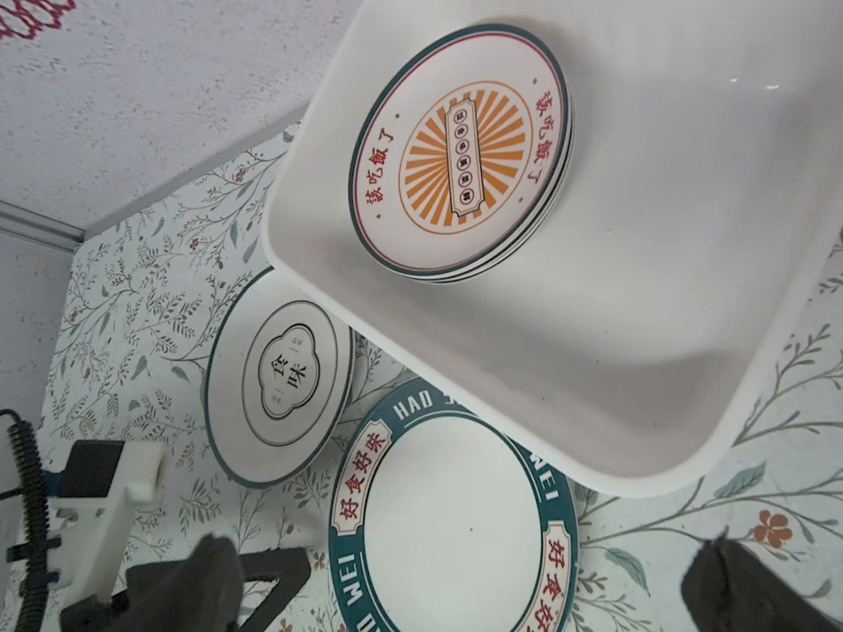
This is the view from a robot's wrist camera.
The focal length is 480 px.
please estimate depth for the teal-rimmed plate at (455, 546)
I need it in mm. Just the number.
308
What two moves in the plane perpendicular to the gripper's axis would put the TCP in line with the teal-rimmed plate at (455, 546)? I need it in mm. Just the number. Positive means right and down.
(-15, 182)
